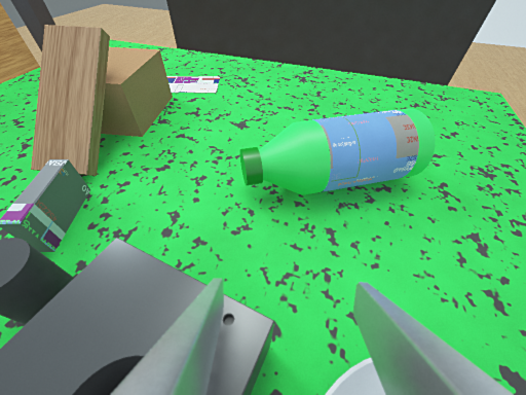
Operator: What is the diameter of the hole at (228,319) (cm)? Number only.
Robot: 0.5
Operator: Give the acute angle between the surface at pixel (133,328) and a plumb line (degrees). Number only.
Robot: 90
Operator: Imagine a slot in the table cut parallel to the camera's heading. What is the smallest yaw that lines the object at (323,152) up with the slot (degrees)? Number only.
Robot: 75
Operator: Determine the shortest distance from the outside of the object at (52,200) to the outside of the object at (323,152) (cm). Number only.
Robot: 13.5
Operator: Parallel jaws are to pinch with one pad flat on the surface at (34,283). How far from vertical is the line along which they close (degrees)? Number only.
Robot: 90
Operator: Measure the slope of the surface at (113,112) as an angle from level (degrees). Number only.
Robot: 90
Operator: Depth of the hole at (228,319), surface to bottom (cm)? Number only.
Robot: 0.6
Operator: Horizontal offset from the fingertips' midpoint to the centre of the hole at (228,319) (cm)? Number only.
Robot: 2.4
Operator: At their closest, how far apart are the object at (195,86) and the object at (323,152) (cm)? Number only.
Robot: 18.1
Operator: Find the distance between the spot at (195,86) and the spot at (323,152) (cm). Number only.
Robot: 26.6
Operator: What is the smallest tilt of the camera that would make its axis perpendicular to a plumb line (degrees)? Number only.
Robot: 48
